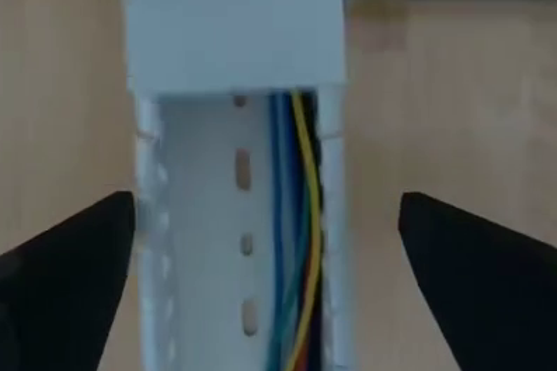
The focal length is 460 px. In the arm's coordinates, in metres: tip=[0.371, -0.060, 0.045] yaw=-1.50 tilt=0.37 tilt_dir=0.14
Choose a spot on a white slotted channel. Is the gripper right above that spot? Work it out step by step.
White slotted channel: at (211, 208)
Where the gripper would land: (267, 193)
Gap right in the picture ≈ -0.017 m
Gap up in the picture ≈ -0.005 m
Picture right, in the arm's axes = (cos(yaw), sin(yaw)) = (cos(-1.50), sin(-1.50)) = (0.071, -0.997)
Picture up, in the arm's axes = (-sin(yaw), cos(yaw)) = (0.997, 0.071)
Move = gap right × picture right + gap up × picture up = -0.017 × (0.071, -0.997) + (-0.005) × (0.997, 0.071) = (-0.006, 0.017) m
Goal = tip + move = (0.371, -0.060) + (-0.006, 0.017) = (0.365, -0.043) m
Length of the move = √((-0.006)² + 0.017²) = 0.018 m
Lined up (within 0.02 m)? 0.018 < 0.02, so yes
